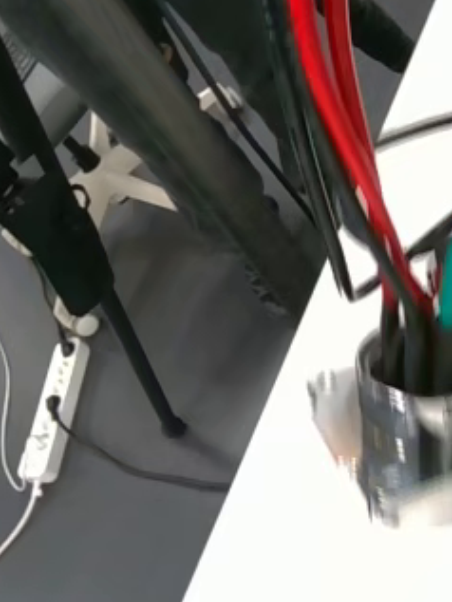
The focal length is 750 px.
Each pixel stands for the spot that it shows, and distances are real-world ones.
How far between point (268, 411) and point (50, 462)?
1016mm

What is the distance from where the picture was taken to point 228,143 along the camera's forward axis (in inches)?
21.65

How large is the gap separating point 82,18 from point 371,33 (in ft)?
1.431

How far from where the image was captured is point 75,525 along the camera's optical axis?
1.230m

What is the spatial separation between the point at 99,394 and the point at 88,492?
0.220 metres

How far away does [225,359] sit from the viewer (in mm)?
1341

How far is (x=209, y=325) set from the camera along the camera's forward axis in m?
1.411

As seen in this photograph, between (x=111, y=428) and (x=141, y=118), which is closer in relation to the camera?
(x=141, y=118)

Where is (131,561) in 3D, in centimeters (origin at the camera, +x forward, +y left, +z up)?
(113.6, 14.2, -39.6)

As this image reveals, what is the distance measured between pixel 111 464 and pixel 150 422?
0.102 m

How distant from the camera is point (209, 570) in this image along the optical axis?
355 millimetres

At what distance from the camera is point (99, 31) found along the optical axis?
1.618ft

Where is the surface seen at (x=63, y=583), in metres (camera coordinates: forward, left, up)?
(1.173, 0.253, -0.443)

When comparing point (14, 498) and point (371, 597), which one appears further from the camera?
point (14, 498)

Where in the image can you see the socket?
(433, 426)

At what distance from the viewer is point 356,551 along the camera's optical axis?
0.320 meters

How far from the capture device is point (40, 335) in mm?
1584

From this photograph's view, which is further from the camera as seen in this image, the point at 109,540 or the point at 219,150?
the point at 109,540
